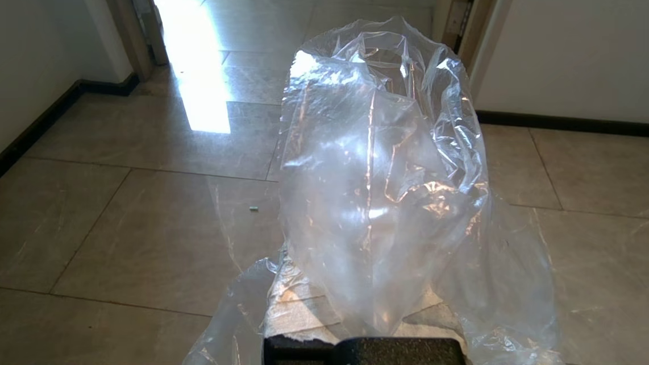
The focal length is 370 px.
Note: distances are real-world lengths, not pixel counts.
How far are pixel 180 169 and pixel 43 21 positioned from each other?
0.666 meters

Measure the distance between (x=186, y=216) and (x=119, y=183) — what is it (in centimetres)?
24.9

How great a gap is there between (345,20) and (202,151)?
112.6 cm

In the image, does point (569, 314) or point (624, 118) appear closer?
point (569, 314)

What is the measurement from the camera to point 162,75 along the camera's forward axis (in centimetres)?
144.4

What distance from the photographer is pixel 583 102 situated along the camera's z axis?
1206 millimetres

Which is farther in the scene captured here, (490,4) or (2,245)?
(490,4)

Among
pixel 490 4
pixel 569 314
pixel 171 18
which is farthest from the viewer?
pixel 171 18

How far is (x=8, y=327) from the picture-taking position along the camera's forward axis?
74.3 centimetres

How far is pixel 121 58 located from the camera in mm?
1293

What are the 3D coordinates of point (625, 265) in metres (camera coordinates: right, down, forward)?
(0.728, 0.202, 0.916)

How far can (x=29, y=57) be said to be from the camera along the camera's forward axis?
110.3 centimetres

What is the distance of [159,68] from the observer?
1.476 m

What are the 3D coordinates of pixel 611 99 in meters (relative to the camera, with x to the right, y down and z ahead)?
(0.902, -0.260, 1.194)

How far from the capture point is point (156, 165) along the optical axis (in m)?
1.088

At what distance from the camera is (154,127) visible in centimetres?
121.1

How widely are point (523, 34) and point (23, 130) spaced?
1.524 metres
